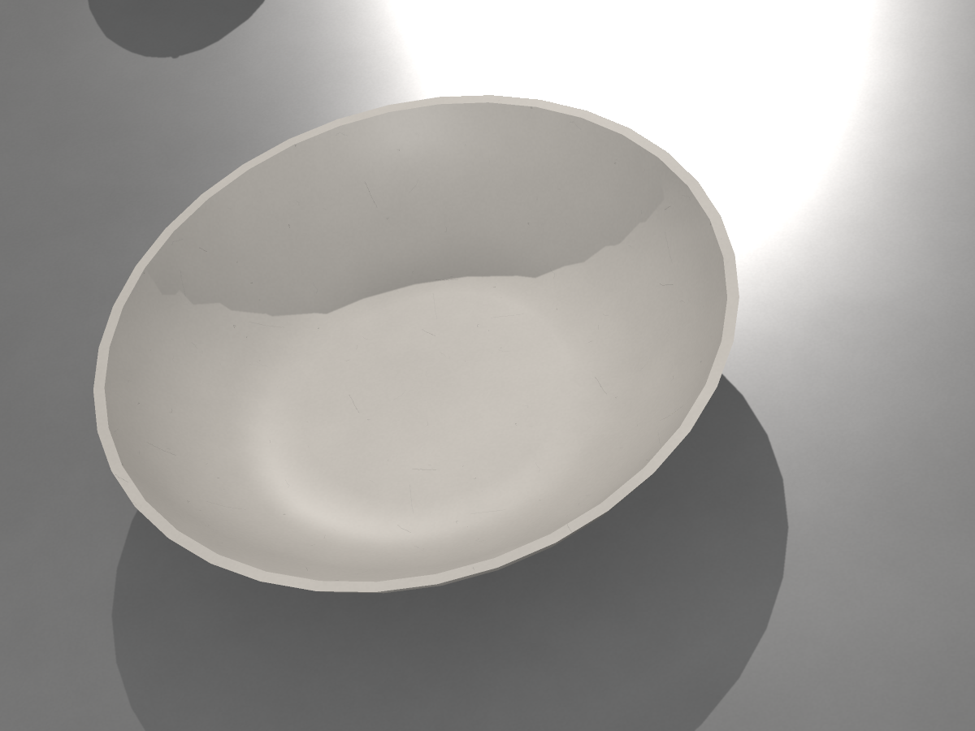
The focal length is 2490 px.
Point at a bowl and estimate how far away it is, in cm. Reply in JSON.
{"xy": [416, 343], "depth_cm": 67.1}
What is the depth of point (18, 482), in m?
0.67
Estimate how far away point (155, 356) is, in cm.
66.3
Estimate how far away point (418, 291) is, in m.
0.68
